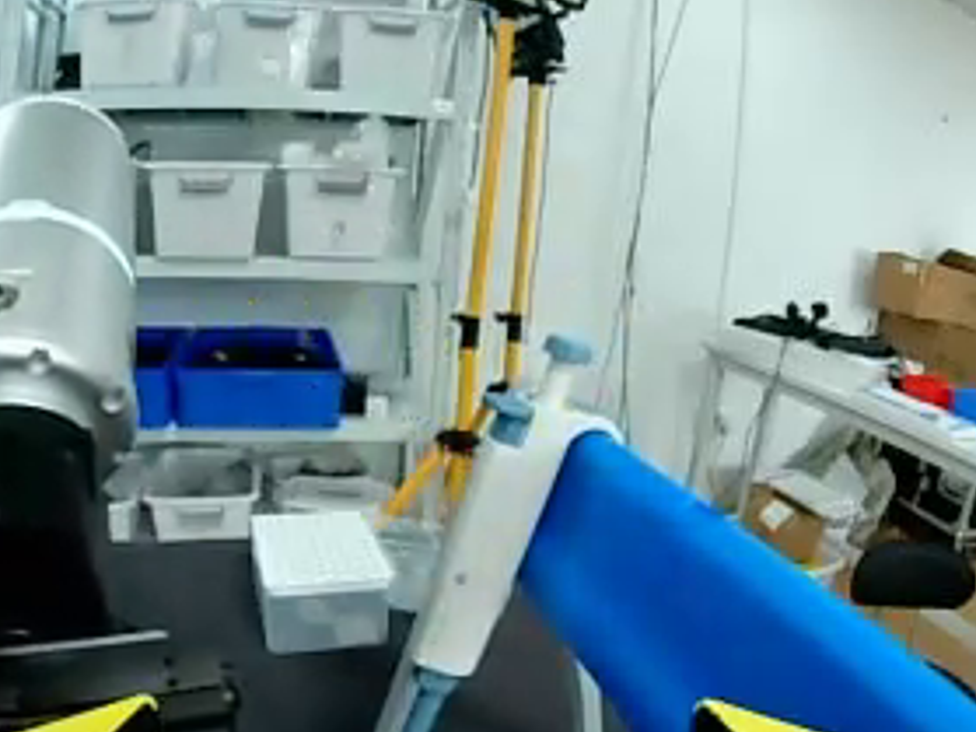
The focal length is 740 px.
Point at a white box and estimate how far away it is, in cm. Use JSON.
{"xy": [320, 562], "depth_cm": 59.4}
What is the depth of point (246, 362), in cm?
207.8
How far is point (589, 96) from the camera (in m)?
2.303
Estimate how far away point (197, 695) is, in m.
0.196
